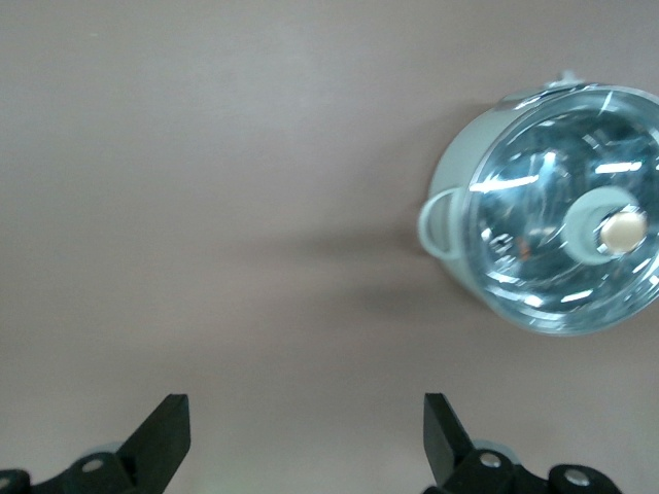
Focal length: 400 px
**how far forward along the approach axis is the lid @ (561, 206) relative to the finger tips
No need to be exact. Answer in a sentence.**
In the gripper's forward direction, the gap from the tips to the lid @ (561, 206) measures 0.23 metres.

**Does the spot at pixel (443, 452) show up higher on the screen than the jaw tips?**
No.

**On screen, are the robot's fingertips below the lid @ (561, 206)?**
Yes.

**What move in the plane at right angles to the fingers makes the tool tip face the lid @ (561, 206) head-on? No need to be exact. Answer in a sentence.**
Aligning the claw with the lid @ (561, 206) in the gripper's frame takes 0.23 metres to the right and 0.09 metres up.

